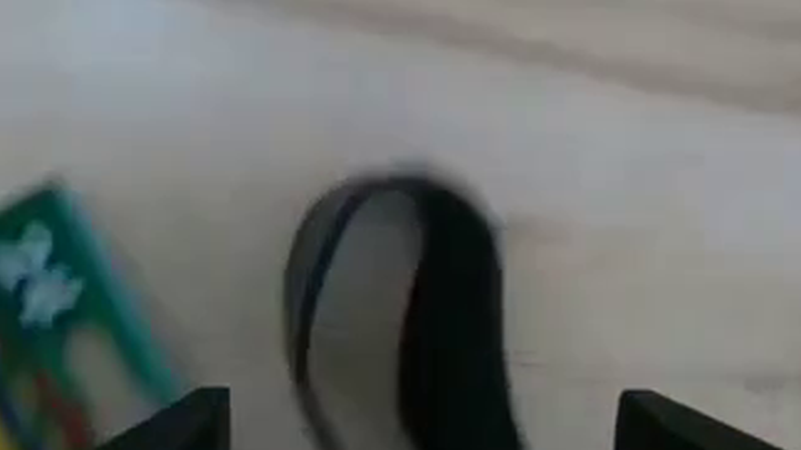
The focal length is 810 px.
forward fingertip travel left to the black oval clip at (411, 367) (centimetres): 1.6
